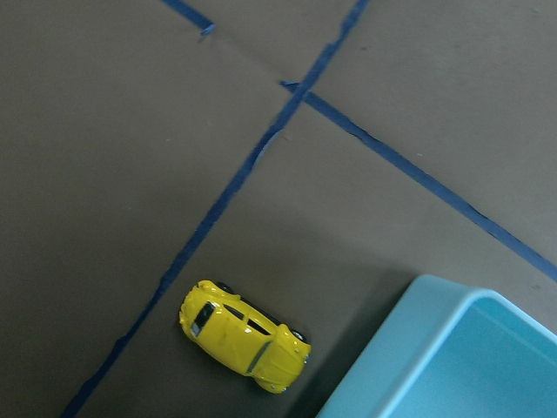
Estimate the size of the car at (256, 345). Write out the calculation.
True size ~ 10.5 cm
Edges: (184, 298), (299, 373)
Apparent size = sqrt((299 - 184)**2 + (373 - 298)**2) = 137 px
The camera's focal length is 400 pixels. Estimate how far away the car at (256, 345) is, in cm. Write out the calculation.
Depth = focal length * true size / apparent size = 400 * 10.5 / 137 = 30.7 cm
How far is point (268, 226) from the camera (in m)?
0.328
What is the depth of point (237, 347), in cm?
29.5
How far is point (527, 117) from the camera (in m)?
0.323
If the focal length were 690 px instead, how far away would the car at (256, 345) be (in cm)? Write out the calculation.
Depth = focal length * true size / apparent size = 690 * 10.5 / 137 = 52.9 cm
